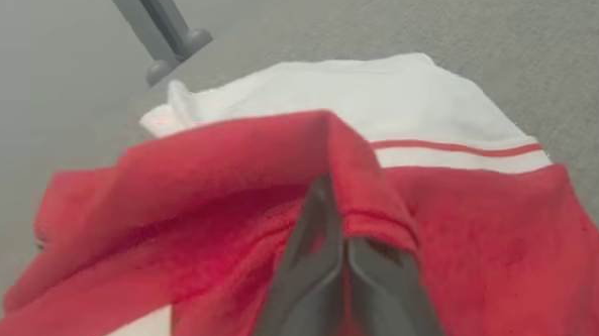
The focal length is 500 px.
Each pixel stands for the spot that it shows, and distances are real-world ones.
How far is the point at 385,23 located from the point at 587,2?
13.0 cm

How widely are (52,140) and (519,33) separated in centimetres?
56.7

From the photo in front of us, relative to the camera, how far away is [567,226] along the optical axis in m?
0.165

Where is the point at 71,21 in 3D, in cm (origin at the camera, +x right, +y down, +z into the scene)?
(-27.1, -17.5, 61.3)

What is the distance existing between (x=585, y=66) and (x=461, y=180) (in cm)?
14.8

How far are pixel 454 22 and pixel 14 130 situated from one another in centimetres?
53.1

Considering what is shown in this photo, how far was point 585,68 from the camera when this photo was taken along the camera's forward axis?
0.819ft

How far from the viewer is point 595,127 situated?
225 mm

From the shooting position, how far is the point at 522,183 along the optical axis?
170 mm

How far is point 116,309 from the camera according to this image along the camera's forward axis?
114 millimetres

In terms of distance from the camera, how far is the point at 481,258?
150mm

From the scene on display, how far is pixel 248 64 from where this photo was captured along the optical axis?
1.215 feet

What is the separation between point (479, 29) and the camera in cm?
29.9

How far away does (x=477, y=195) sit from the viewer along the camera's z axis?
6.25 inches

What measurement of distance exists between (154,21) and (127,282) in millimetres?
638

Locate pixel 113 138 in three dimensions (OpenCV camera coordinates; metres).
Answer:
(-0.132, -0.021, 0.368)

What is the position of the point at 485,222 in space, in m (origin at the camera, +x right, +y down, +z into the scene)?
(0.060, 0.018, 0.156)

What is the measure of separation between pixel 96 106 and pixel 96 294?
0.600 metres
